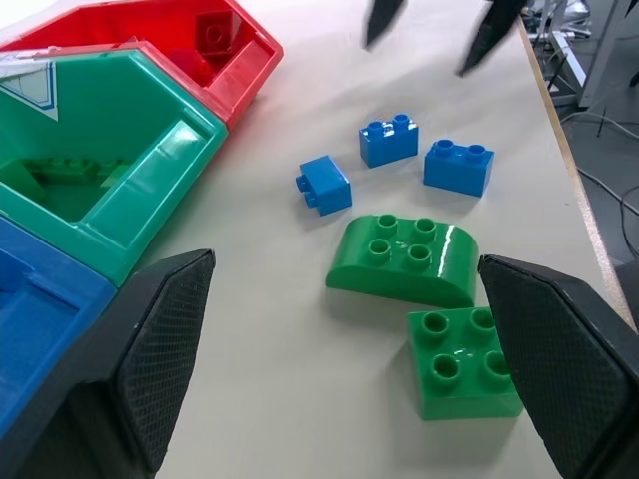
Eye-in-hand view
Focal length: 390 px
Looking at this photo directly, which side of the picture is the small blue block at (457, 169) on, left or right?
Right.
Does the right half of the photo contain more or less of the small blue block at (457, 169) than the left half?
More.
